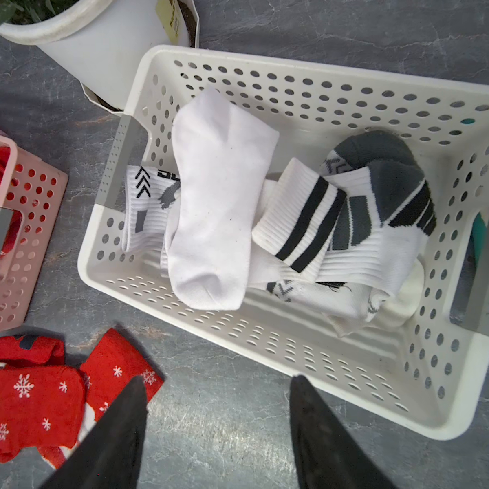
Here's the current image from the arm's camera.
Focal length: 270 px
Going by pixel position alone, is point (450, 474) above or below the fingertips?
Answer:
below
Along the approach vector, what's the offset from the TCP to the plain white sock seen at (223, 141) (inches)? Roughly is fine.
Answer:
7in
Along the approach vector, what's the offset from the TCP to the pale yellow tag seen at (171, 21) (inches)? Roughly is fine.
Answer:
10in
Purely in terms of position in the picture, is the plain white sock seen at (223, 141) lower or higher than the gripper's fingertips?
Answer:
higher
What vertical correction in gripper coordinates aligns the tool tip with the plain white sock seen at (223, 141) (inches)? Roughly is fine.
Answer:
up 2in
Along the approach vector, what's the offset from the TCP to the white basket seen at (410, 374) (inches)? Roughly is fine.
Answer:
3in
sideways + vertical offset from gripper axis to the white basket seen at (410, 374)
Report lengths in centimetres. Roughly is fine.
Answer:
right 15cm / down 9cm
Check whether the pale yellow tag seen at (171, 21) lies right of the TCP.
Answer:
no
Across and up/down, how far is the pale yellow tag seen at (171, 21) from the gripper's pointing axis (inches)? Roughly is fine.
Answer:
left 2in / up 6in
